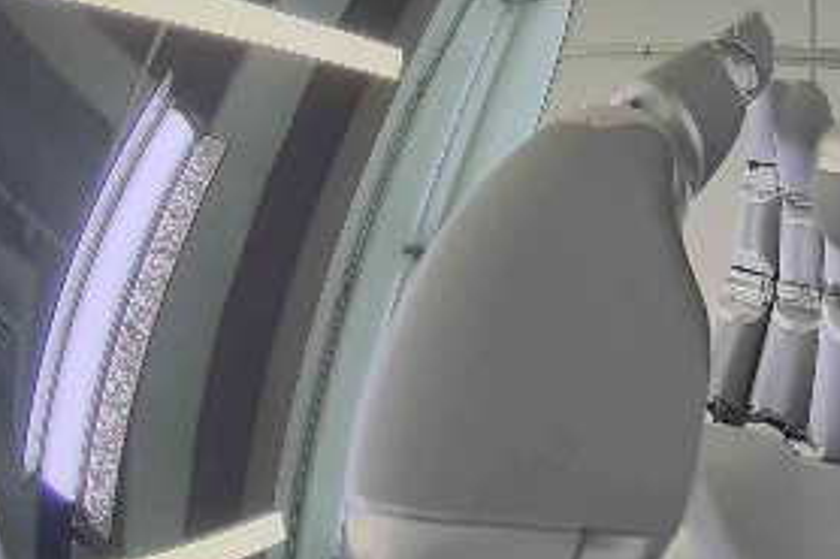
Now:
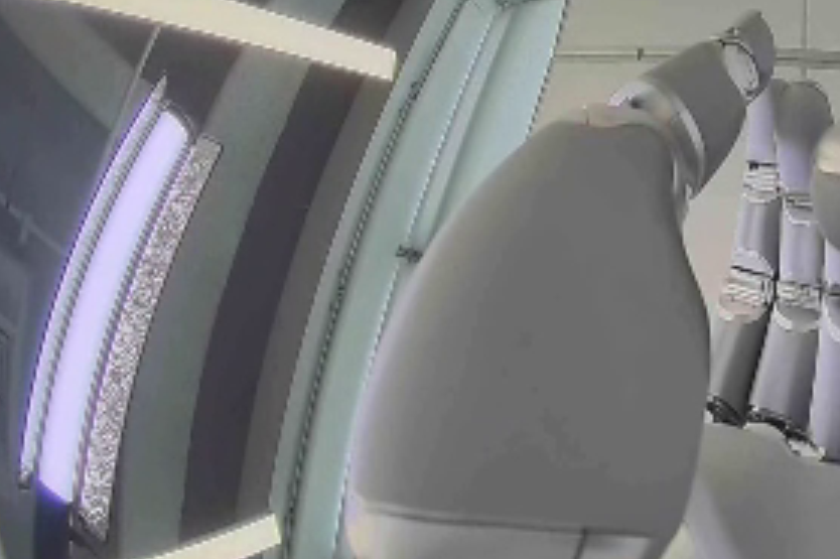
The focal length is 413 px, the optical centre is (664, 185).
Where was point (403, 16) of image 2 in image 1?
[409, 15]
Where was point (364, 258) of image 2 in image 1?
[370, 255]
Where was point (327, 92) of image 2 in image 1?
[334, 90]
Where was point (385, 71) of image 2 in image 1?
[392, 70]
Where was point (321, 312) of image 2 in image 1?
[328, 310]
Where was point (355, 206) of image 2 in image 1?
[361, 205]
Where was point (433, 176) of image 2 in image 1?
[440, 175]
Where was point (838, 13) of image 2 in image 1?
out of view
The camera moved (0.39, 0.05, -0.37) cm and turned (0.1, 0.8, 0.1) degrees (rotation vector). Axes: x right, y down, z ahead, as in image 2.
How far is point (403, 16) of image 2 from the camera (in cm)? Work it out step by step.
Match in image 1: (409, 15)
Lens distortion: too large to triangulate
Depth by eye ≈ 158.0 cm
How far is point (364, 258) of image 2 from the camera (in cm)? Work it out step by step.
Match in image 1: (370, 255)
Lens distortion: too large to triangulate
Depth by eye ≈ 164.8 cm
